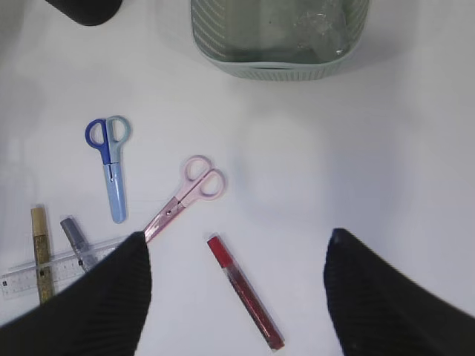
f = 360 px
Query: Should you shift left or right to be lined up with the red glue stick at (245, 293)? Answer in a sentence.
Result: That's right.
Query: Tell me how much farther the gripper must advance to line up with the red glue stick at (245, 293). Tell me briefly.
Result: Around 19.0 cm to go.
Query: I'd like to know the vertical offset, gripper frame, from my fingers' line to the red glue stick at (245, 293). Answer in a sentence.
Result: It's 20.7 cm down.
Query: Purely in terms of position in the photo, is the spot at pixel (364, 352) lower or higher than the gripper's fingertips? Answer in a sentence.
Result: In the photo, the spot at pixel (364, 352) appears lower than the gripper's fingertips.
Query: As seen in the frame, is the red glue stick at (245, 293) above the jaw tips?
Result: No.
